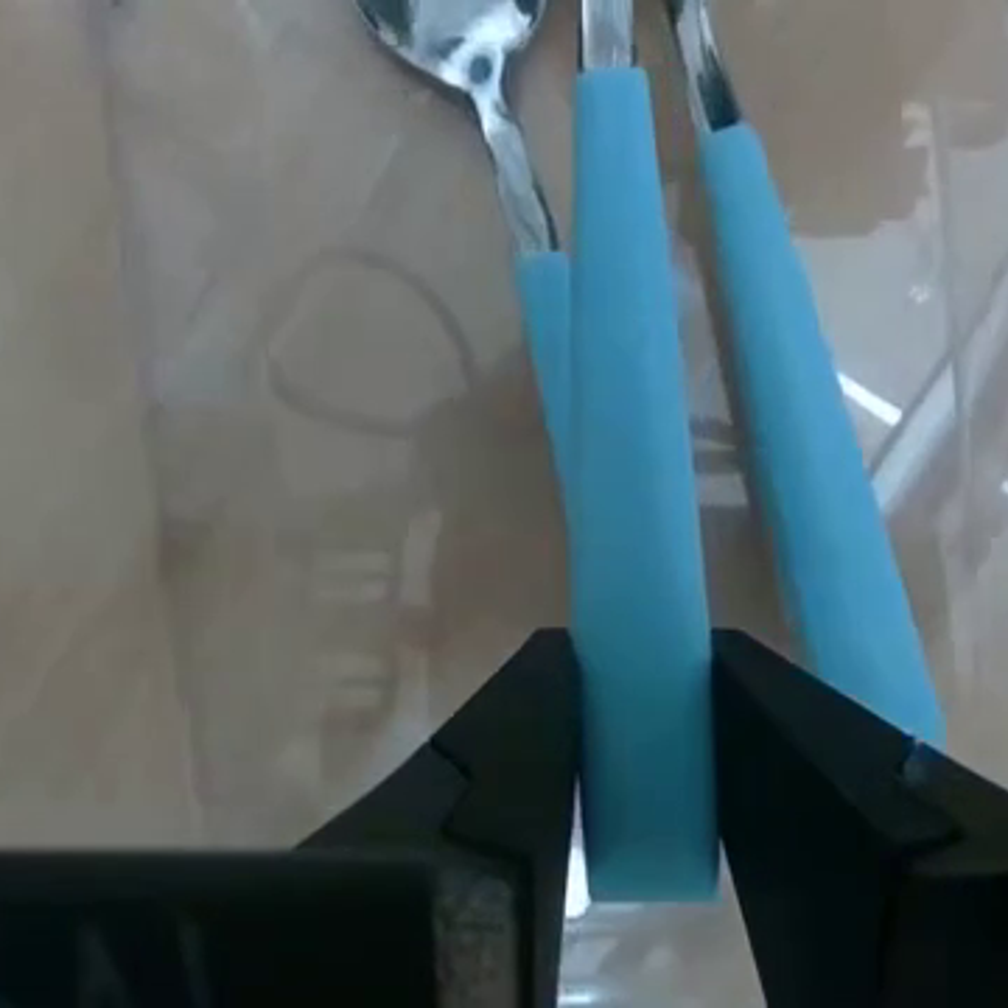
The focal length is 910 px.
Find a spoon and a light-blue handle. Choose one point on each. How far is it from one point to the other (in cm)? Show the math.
Spoon: at (477, 46), depth ≈ 12.9 cm
Light-blue handle: at (833, 544), depth ≈ 12.3 cm
Offset across the image ≈ 8.6 cm
Depth offset = 12.9 - 12.3 = 0.6 cm
Total distance = √(offset across the image² + depth offset²) = √(8.6² + 0.6²) = 8.6 cm
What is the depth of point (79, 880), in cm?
3.5
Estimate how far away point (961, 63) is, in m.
0.130
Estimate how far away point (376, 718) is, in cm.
13.8
